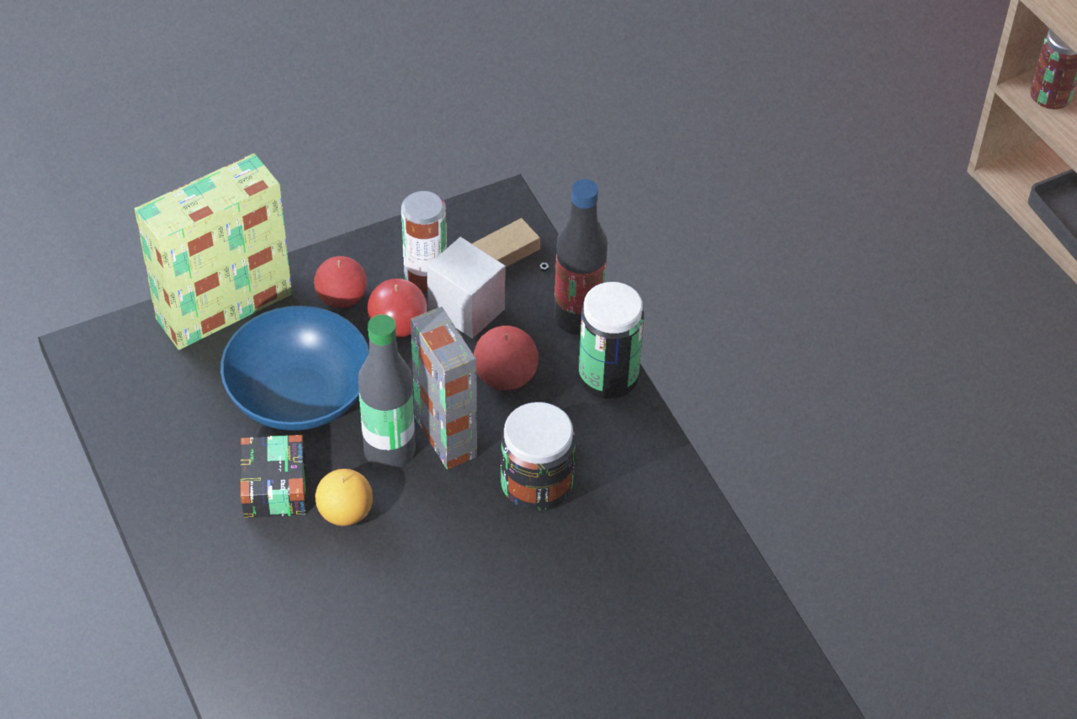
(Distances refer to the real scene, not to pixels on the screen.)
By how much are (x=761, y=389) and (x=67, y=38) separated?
4.898ft

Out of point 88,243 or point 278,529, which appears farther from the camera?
point 88,243

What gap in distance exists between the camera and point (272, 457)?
246.6cm

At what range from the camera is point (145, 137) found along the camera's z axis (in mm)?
3923

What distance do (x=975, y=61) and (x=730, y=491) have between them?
111.2 centimetres

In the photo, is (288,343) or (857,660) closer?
(288,343)

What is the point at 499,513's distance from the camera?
8.138 feet

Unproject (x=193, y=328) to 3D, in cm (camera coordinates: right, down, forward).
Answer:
(-41.4, -3.7, 260.5)

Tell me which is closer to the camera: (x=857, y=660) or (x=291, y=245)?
(x=857, y=660)

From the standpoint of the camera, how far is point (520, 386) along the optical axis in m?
2.572

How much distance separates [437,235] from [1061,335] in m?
1.481

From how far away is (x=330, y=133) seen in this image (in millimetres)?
3938

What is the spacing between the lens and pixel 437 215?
2579mm

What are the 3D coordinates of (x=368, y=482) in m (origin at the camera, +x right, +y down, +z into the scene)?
(-0.193, 0.139, 2.451)

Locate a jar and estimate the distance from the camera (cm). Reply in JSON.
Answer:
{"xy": [611, 340], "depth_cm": 248.8}

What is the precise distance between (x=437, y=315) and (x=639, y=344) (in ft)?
0.841

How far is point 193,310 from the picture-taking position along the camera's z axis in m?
2.581

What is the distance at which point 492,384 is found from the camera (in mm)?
2556
